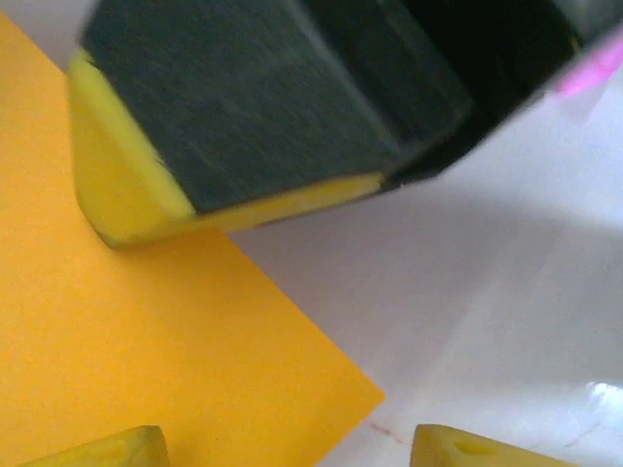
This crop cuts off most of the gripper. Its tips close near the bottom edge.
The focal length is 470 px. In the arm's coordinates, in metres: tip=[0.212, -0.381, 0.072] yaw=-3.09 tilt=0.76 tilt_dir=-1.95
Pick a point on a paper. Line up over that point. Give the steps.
Paper: pixel (47, 341)
Where the gripper would land: (260, 440)
Gap right in the image ≈ -0.048 m
Gap up in the image ≈ 0.023 m
Image right, in the arm's axes = (cos(yaw), sin(yaw)) = (cos(-3.09), sin(-3.09)) = (-0.999, -0.052)
Image up, in the arm's axes = (-sin(yaw), cos(yaw)) = (0.052, -0.999)
Move = gap right × image right + gap up × image up = -0.048 × (-0.999, -0.052) + 0.023 × (0.052, -0.999) = (0.049, -0.020) m
New position = tip + move = (0.212, -0.381) + (0.049, -0.020) = (0.261, -0.401) m
Length of the move = √(0.049² + (-0.020)²) = 0.053 m
Already lined up (within 0.02 m)? 0.053 ≥ 0.02, so no
